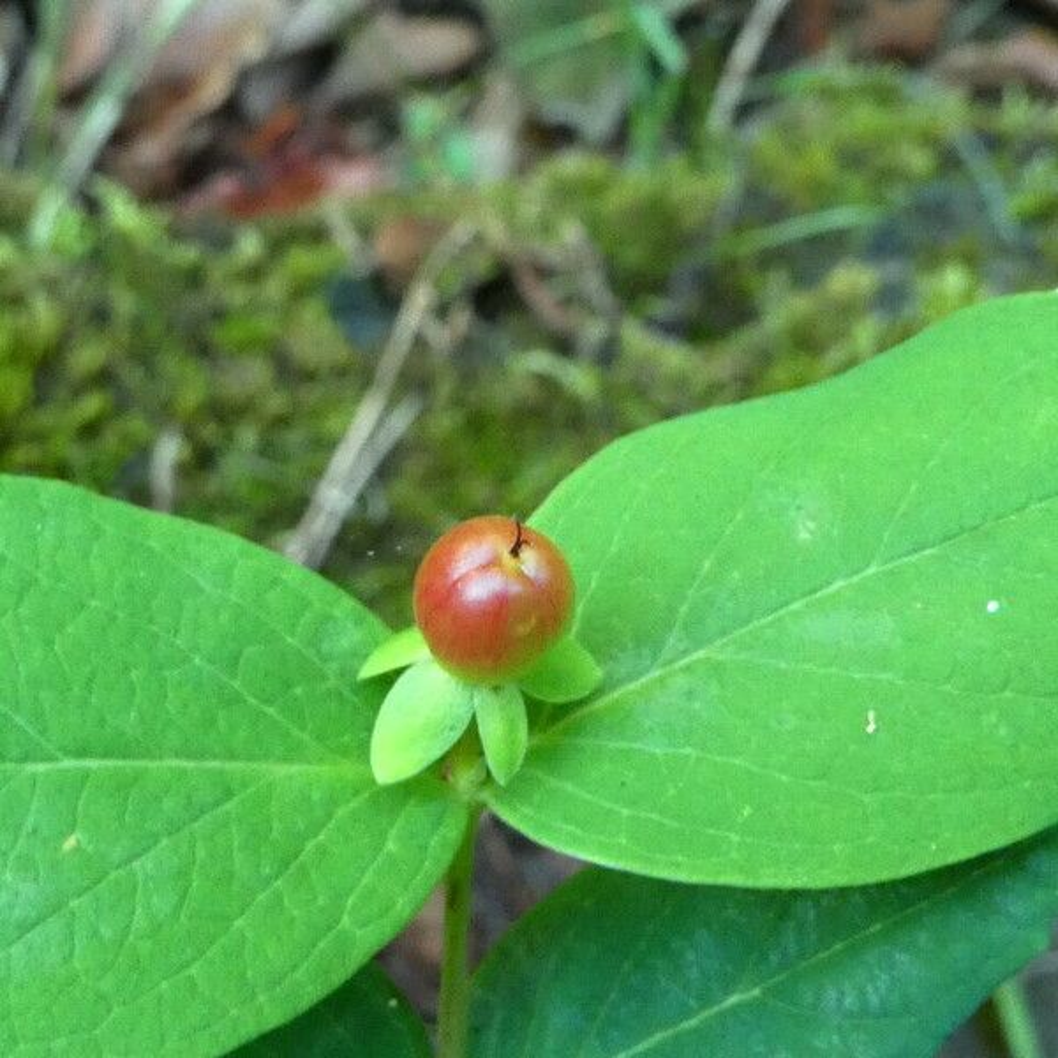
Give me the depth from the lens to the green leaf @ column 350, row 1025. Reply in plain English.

The camera is 0.126m from the green leaf @ column 350, row 1025.

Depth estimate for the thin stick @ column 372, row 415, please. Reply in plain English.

I'd estimate 0.178m.

